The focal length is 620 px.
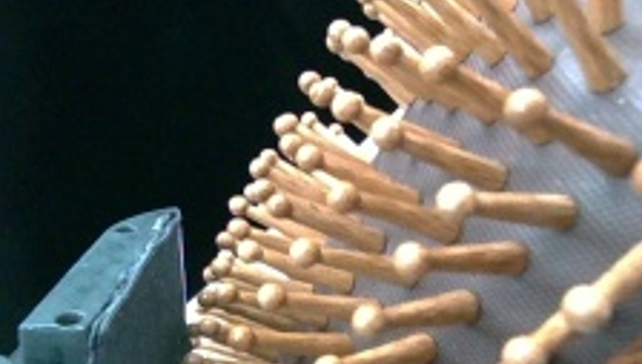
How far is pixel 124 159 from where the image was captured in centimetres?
124.9

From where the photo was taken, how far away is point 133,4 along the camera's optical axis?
124.9 cm

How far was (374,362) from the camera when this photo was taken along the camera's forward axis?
0.073 meters

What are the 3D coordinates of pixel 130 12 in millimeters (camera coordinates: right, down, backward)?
(-377, -333, -1244)

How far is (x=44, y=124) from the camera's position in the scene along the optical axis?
1151mm

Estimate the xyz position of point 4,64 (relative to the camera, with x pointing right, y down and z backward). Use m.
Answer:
(-0.558, -0.206, -1.101)

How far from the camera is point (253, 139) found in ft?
4.669

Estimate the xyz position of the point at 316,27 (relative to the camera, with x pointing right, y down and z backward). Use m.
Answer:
(-0.010, -0.360, -1.475)

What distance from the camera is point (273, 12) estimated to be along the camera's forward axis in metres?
1.432

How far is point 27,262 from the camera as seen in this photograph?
1145mm

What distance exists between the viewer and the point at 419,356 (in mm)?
72

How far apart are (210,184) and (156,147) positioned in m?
0.146

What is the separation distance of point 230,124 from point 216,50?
163 millimetres

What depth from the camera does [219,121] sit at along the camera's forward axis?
136.9 centimetres
